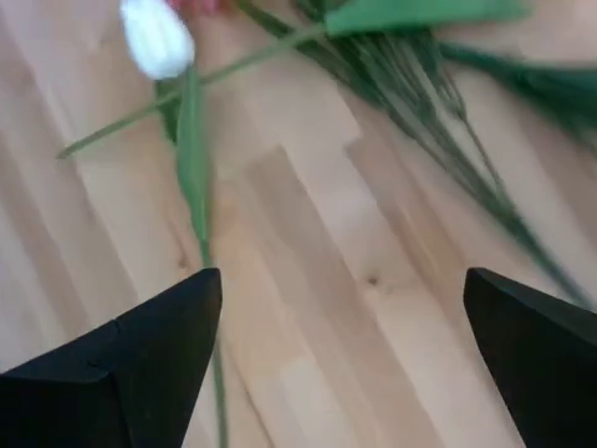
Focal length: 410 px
Relative to the gripper, is the white tulip at [158, 35] on the left? True or false? true
Seen from my wrist camera, is the white tulip at [158, 35] above or below my line, and how far? [centimetres] 7.5 cm up
How far must the jaws travel forward to reach the level of the white tulip at [158, 35]? [centimetres] about 15.4 cm
